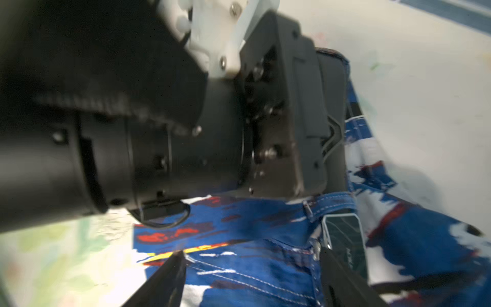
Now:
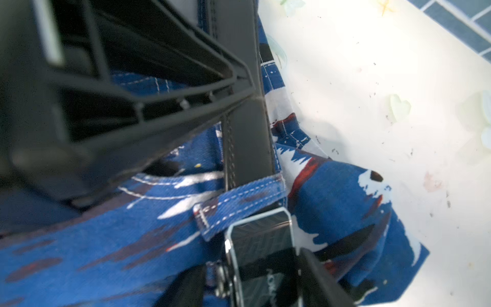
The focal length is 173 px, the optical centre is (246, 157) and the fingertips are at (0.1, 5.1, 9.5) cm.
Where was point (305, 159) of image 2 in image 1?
[393, 202]
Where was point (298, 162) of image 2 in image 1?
[386, 203]
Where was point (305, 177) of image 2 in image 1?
[392, 216]
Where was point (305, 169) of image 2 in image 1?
[393, 210]
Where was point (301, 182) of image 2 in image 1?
[389, 221]
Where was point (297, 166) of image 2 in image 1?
[385, 207]
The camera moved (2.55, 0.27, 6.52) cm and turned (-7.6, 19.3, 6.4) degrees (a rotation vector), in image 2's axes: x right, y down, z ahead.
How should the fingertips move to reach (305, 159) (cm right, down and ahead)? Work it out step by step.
Same point in image 1: (393, 202)
Lens distortion: small
Without the rotation = (393, 202) rotated by (7.6, -19.3, -6.4) degrees = (313, 162)
Shift in x = 313 - 305 = 8 px, too small to triangulate
Depth ≈ 13.7 cm
Right of the camera = (x - centre x) × depth / focal length = (305 - 246) × 13.7 / 173 = 4.7 cm
Down from the camera = (y - centre y) × depth / focal length = (159 - 157) × 13.7 / 173 = 0.2 cm
Offset = (right, down, depth) - fingertips = (4.7, 0.2, 13.7) - (0.1, 5.1, 9.5) = (4.6, -4.9, 4.2) cm
Between the fingers? no
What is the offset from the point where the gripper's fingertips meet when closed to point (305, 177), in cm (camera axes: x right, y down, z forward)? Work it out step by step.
Same point in image 1: (392, 216)
Lens distortion: small
Without the rotation = (392, 216) rotated by (7.6, -19.3, -6.4) degrees = (313, 173)
Shift in x = 313 - 305 = 8 px, too small to triangulate
Depth ≈ 13.0 cm
Right of the camera = (x - centre x) × depth / focal length = (305 - 246) × 13.0 / 173 = 4.4 cm
Down from the camera = (y - centre y) × depth / focal length = (177 - 157) × 13.0 / 173 = 1.5 cm
Offset = (right, down, depth) - fingertips = (4.4, 1.5, 13.0) - (0.1, 5.1, 9.5) = (4.3, -3.6, 3.5) cm
Between the fingers? no
